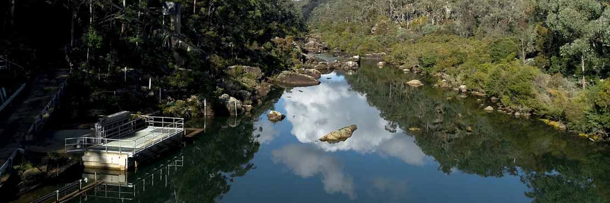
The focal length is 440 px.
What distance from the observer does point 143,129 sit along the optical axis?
29225mm

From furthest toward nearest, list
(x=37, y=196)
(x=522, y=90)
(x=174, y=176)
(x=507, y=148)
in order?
(x=522, y=90) → (x=507, y=148) → (x=174, y=176) → (x=37, y=196)

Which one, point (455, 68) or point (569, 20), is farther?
point (455, 68)

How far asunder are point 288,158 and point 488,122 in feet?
73.4

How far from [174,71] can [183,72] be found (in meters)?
1.76

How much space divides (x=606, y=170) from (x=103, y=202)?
30523 mm

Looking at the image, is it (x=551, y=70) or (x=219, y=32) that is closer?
(x=551, y=70)

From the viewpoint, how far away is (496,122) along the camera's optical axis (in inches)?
1694

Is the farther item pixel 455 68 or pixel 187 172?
pixel 455 68

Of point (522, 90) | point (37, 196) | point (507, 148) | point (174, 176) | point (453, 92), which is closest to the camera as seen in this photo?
point (37, 196)

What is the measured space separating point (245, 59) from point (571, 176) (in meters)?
43.4

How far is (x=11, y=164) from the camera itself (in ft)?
64.9

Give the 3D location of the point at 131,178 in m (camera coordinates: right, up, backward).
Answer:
(-9.34, -4.13, -23.92)

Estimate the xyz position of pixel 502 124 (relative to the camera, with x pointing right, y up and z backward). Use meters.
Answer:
(18.64, -2.21, -42.15)

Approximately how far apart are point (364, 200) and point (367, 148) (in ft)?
36.0

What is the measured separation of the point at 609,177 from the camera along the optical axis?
93.0 feet

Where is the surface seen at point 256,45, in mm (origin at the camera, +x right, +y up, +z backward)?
(-7896, 9199, -72632)

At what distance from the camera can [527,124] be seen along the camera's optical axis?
4150 centimetres

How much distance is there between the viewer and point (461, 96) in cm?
5774

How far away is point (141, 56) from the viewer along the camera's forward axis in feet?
128

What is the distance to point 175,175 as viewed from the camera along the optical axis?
26.3 metres

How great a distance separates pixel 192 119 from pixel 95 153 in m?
14.6

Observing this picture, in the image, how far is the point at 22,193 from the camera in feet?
64.4
